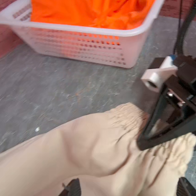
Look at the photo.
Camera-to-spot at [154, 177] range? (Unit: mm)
146 mm
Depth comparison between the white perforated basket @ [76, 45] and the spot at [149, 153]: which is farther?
the white perforated basket @ [76, 45]
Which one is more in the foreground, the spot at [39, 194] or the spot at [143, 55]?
the spot at [39, 194]
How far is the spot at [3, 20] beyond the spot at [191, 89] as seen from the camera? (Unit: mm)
235 mm
